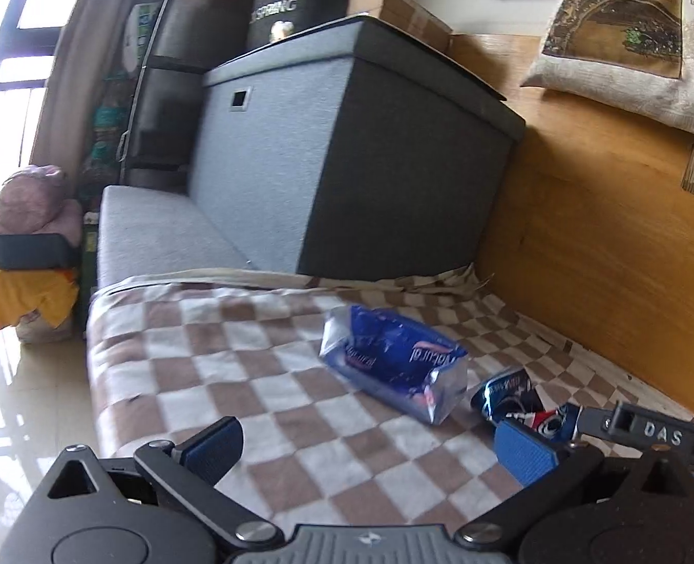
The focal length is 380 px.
(1) If I drew a straight line from the brown-and-cream checkered blanket at 278,368 to the dark grey storage box at 350,163, how long would it be in inches? Number only.
Solution: 10.1
(2) How long would a straight line from the crumpled blue snack wrapper at 396,365 to the point at 282,363 be in inches? Number only.
Solution: 3.9
(3) In this image, which is closer: the can at 519,401 or the wooden wall panel at 626,265?
Solution: can
